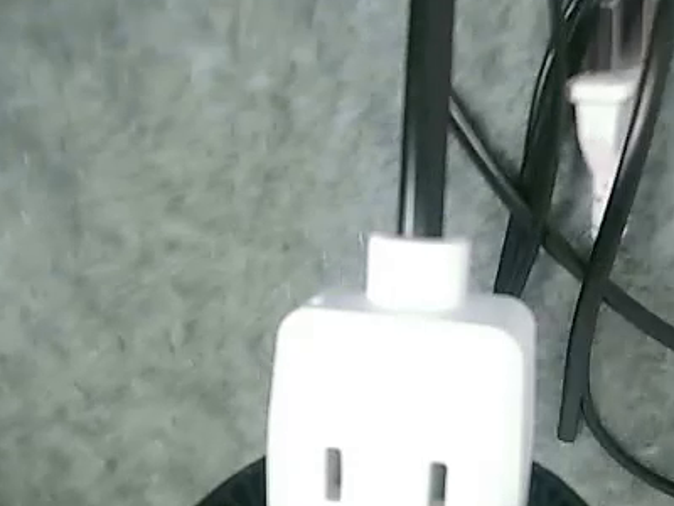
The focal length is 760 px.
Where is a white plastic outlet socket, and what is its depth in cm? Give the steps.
Location: (400, 422)
Edges: (266, 463), (528, 482)
Apparent size = √((528 − 266)² + (482 − 463)²) = 263 px
Actual size ≈ 3.6 cm
Depth = focal length × actual size / apparent size = 760 × 3.6 / 263 = 10.4 cm
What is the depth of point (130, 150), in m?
0.187
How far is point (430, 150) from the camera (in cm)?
10.5
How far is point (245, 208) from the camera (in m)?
0.193
